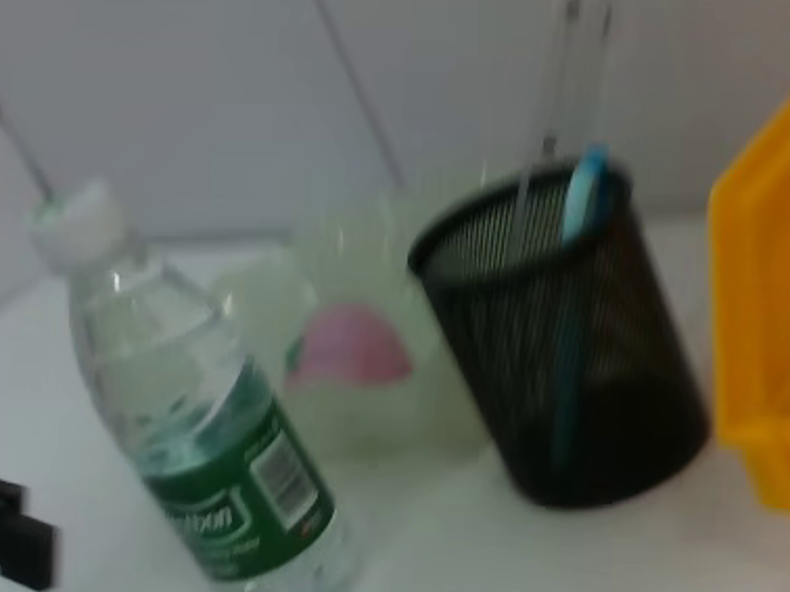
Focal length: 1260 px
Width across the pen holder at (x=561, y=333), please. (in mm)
Approx. 73 mm
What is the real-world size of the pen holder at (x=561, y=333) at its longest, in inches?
Approx. 4.9 in
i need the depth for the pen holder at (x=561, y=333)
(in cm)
Approx. 42.5 cm
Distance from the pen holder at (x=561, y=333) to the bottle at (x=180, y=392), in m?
Approx. 0.132 m
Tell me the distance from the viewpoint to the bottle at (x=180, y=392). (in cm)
Approx. 43.9 cm
